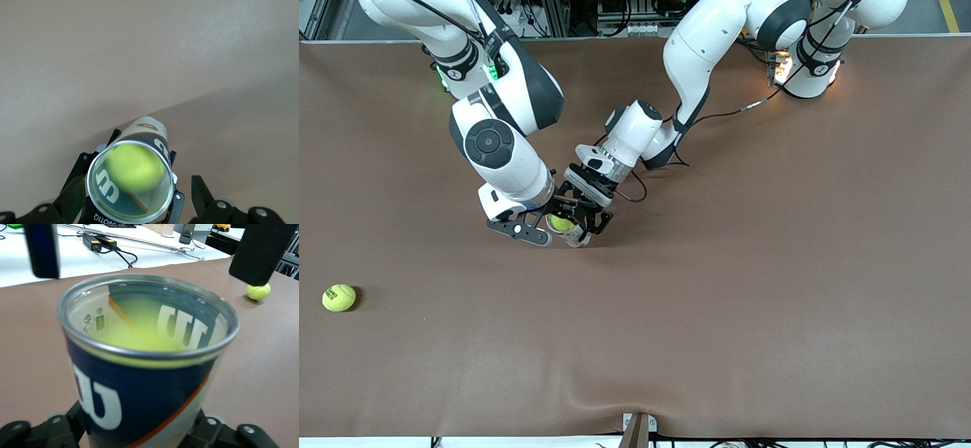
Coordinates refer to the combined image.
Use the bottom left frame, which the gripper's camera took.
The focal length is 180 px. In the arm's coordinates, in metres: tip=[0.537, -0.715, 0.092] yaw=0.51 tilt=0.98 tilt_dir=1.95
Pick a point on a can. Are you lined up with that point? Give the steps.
Can: at (145, 373)
Going straight down, the gripper lands at: (129, 445)
Error right in the picture ≈ -0.008 m (measured in the arm's xy plane; from this camera angle, the point appears right of the landing spot)
Error up in the picture ≈ -0.041 m (measured in the arm's xy plane; from this camera angle, the point appears above the landing spot)
Picture right, in the arm's axes = (cos(yaw), sin(yaw)) = (cos(0.51), sin(0.51)) = (0.873, 0.488)
Picture up, in the arm's axes = (-sin(yaw), cos(yaw)) = (-0.488, 0.873)
Move = error right × picture right + error up × picture up = -0.008 × (0.873, 0.488) + (-0.041) × (-0.488, 0.873) = (0.013, -0.040) m
Target = tip + move = (0.537, -0.715) + (0.013, -0.040) = (0.550, -0.755) m
Length of the move = √(0.013² + (-0.040)²) = 0.042 m
Lined up (within 0.02 m)? 0.042 ≥ 0.02, so no
